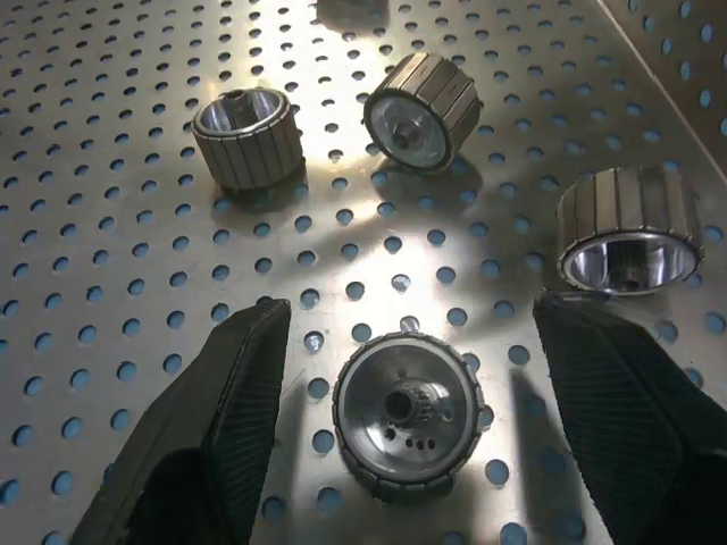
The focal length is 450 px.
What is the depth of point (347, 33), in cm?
21.1
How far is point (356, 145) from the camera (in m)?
0.175
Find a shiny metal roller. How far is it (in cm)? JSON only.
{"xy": [629, 233], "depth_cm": 11.1}
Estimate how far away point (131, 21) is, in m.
0.229
